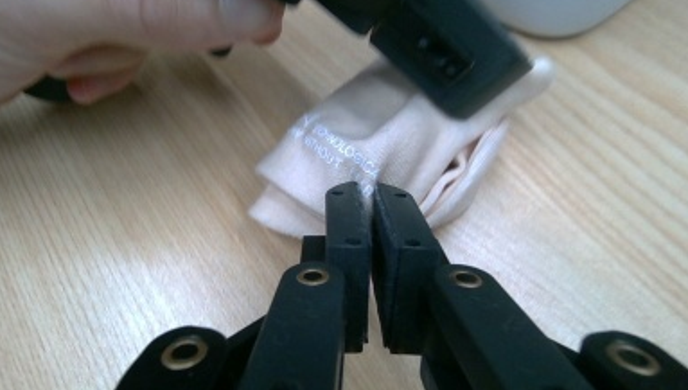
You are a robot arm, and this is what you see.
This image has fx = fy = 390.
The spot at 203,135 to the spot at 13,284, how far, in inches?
Roughly 3.0 inches in a straight line.
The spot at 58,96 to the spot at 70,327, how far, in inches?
Roughly 3.0 inches in a straight line.
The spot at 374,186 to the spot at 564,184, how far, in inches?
Roughly 3.0 inches in a straight line.
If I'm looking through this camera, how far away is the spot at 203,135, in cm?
About 14.3 centimetres from the camera.
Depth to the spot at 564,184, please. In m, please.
Looks like 0.134 metres.
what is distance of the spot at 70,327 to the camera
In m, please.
Its depth is about 0.111 metres.
